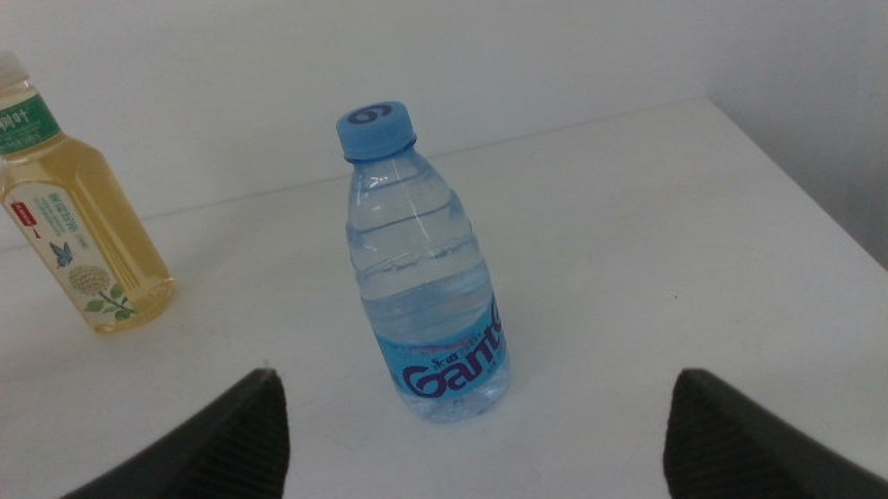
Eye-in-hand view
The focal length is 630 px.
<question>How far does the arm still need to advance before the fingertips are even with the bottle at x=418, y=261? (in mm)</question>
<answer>The bottle at x=418, y=261 is 162 millimetres ahead.</answer>
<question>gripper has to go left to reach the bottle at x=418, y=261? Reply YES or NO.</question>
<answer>YES.</answer>
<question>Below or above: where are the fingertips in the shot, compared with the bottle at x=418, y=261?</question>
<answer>The fingertips appear below the bottle at x=418, y=261 in the shot.</answer>
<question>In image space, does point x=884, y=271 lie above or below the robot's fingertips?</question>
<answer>Point x=884, y=271 appears above the robot's fingertips in the picture.</answer>
